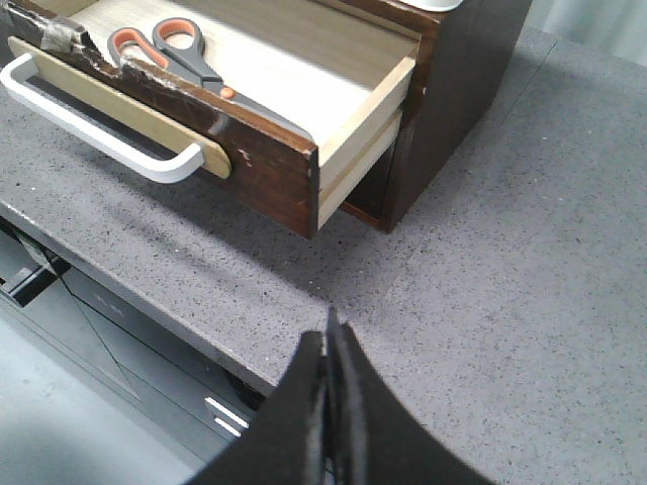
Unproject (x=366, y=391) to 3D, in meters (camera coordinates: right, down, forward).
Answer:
(0.008, 0.027, 0.084)

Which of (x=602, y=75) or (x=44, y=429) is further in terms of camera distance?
(x=44, y=429)

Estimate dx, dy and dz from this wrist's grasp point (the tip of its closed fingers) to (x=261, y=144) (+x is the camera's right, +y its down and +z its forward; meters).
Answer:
(-0.035, -0.078, 0.153)

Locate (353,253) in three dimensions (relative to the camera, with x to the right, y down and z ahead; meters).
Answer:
(0.030, 0.020, 0.447)

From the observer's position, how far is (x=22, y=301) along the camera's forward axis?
2.231ft

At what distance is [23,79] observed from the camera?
0.35 metres

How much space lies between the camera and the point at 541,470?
1.125 feet

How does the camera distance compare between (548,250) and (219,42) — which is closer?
(219,42)

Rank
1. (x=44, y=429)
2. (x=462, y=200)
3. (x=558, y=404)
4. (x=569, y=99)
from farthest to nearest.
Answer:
(x=44, y=429), (x=569, y=99), (x=462, y=200), (x=558, y=404)

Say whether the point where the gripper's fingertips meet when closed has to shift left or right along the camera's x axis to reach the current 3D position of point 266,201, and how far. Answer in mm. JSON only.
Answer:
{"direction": "left", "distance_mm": 37}

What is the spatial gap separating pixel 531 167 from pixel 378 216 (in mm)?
195

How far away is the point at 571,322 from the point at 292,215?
10.46 inches

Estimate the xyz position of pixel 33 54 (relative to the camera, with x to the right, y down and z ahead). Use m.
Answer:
(-0.197, -0.121, 0.345)

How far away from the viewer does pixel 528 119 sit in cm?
58.0

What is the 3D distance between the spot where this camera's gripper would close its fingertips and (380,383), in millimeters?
31

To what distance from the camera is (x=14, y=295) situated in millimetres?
670

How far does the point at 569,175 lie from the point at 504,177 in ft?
0.23

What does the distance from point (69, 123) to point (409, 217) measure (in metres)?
0.30

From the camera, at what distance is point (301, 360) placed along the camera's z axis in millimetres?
96

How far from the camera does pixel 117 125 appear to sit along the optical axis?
1.183 ft

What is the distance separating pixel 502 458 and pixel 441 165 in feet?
0.91

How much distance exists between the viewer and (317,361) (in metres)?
0.10

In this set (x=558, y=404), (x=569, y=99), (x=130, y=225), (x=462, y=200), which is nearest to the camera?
(x=558, y=404)

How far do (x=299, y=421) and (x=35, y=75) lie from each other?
0.38 m

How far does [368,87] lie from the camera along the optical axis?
0.39 metres

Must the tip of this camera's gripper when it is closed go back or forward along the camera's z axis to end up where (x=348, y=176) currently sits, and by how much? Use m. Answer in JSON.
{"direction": "forward", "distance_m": 0.205}
